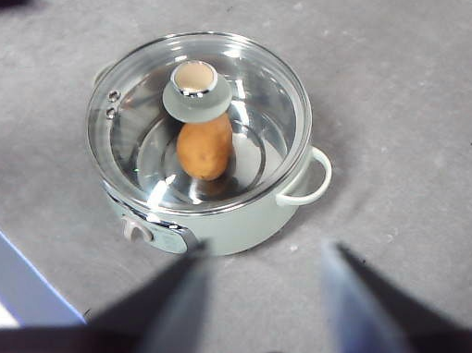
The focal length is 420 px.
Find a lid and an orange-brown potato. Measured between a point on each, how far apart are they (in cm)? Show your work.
Lid: at (133, 131), depth ≈ 51.2 cm
Orange-brown potato: at (204, 146), depth ≈ 47.7 cm
Gap in the image plane ≈ 9.5 cm
Depth gap = 51.2 - 47.7 = 3.5 cm
Distance = √(gap in the image plane² + depth gap²) = √(9.5² + 3.5²) = 10.1 cm
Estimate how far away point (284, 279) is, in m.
0.501
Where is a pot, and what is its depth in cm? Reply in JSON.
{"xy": [166, 206], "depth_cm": 40.3}
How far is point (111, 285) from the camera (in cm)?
50.1
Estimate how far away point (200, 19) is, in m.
0.736
